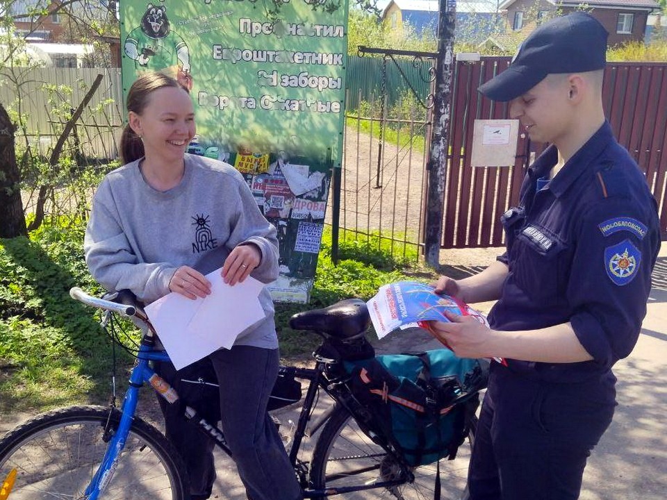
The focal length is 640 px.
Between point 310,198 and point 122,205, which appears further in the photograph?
point 310,198

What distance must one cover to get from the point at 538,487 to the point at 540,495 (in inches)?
1.0

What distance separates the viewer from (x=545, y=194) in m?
1.87

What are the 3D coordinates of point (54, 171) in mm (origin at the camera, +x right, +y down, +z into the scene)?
(-2933, -822, 6766)

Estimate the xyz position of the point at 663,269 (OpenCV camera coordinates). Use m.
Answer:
(3.48, 0.21, 6.79)

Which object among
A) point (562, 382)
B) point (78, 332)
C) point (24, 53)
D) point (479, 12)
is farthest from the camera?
point (479, 12)

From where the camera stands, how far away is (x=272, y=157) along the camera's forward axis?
199 inches

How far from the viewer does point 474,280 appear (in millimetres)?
2244

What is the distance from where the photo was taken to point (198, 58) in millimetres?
4844

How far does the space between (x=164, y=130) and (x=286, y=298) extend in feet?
10.2

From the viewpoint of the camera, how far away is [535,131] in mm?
1797

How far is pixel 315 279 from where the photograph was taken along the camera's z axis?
5723 mm

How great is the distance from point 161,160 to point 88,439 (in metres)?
1.11

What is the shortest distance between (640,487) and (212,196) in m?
2.56

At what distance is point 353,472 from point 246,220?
122cm

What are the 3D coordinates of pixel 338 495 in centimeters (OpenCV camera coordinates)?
(2, 116, 304)

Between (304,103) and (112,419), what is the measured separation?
3.18 m

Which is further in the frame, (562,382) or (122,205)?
(122,205)

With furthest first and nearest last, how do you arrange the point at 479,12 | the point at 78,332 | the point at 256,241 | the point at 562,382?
1. the point at 479,12
2. the point at 78,332
3. the point at 256,241
4. the point at 562,382

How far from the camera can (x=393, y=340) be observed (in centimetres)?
488

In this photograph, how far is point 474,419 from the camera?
2.69 metres

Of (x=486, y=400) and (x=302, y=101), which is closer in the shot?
(x=486, y=400)

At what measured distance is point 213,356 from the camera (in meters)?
2.34
